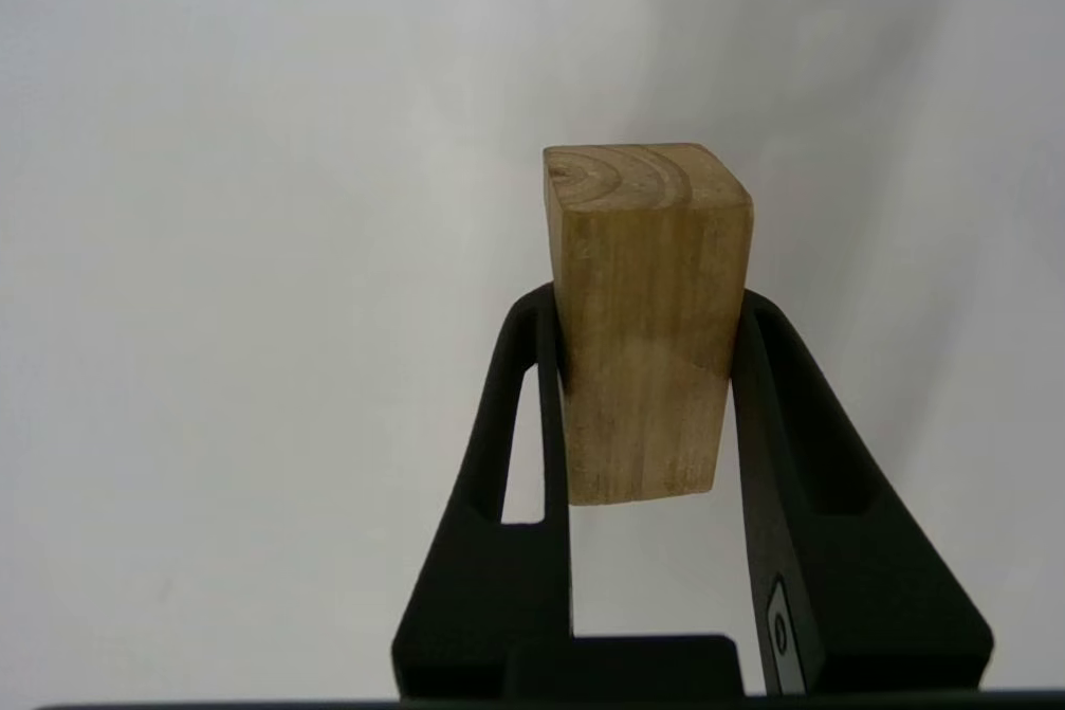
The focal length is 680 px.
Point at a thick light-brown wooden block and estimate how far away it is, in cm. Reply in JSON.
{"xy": [647, 200], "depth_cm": 9.9}
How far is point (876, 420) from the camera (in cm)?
20.7
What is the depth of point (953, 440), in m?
0.21
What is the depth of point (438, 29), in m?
0.17
